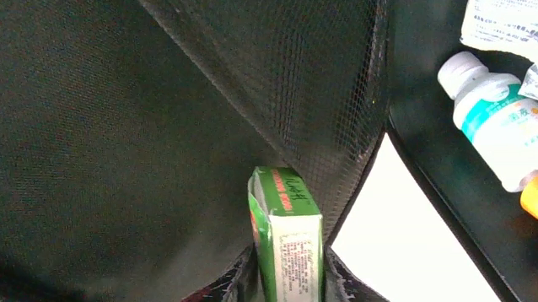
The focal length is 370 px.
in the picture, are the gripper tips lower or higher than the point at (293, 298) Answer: higher
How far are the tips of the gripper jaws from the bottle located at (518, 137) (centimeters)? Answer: 15.9
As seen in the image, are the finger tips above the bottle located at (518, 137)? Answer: no
